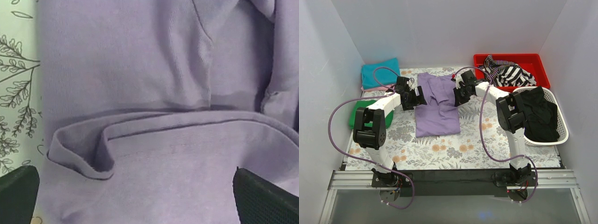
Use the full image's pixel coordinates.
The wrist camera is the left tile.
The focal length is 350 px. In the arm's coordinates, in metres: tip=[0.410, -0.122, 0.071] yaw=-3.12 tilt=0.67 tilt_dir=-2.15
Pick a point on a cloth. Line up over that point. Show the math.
Cloth: at (152, 51)
Where the gripper would land: (108, 150)
Gap right in the picture ≈ 0.033 m
Gap up in the picture ≈ 0.045 m
Picture right, in the arm's axes = (cos(yaw), sin(yaw)) = (cos(-3.12), sin(-3.12)) = (-1.000, -0.022)
Picture up, in the arm's axes = (-sin(yaw), cos(yaw)) = (0.022, -1.000)
Move = gap right × picture right + gap up × picture up = 0.033 × (-1.000, -0.022) + 0.045 × (0.022, -1.000) = (-0.032, -0.046) m
Target = tip + move = (0.410, -0.122) + (-0.032, -0.046) = (0.378, -0.168) m
Distance to move = √((-0.032)² + (-0.046)²) = 0.056 m
Lined up before the move (within 0.02 m)? 0.056 ≥ 0.02, so no
